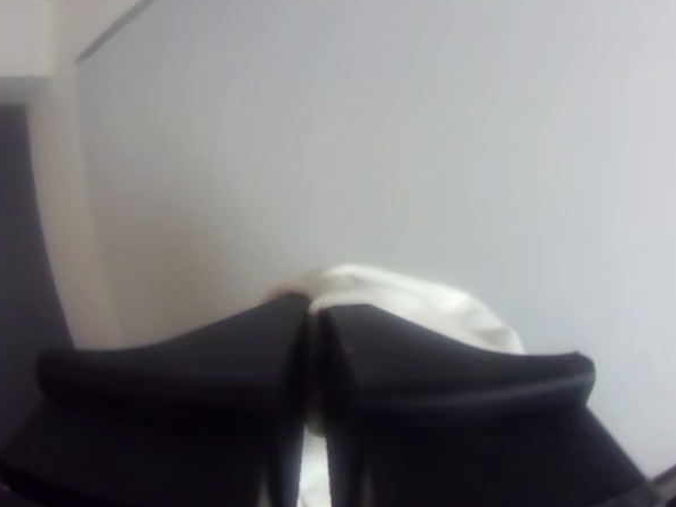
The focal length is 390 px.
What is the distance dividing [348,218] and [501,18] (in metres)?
0.42

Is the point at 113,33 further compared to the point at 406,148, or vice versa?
the point at 113,33

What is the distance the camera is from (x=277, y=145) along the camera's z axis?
0.71m

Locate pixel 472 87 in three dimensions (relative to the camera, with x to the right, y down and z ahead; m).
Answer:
(0.207, -0.242, 0.528)

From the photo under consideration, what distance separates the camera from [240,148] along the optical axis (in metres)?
0.75

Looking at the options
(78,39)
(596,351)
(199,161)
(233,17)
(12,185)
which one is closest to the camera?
(596,351)

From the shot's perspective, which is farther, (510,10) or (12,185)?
(12,185)

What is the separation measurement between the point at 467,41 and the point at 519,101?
12.2 cm

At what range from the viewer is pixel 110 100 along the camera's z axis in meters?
0.93

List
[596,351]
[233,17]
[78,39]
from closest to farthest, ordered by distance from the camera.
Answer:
[596,351] < [233,17] < [78,39]

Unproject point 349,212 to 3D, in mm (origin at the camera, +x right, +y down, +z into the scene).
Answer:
(20, -70, 673)

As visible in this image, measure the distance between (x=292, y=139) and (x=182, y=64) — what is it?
1.166 feet

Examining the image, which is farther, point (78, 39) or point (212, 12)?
point (78, 39)

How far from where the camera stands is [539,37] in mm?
460

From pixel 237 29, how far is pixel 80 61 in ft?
2.41

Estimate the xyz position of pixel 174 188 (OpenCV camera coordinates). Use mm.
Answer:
(-386, -147, 864)

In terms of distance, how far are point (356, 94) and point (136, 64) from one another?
64.6cm

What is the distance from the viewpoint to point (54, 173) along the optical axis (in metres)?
1.20

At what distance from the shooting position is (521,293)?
1.867ft

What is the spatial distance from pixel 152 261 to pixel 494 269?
0.83 metres

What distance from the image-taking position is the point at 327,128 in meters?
0.65

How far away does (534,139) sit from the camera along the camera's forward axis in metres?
0.51

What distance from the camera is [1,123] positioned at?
116.9cm
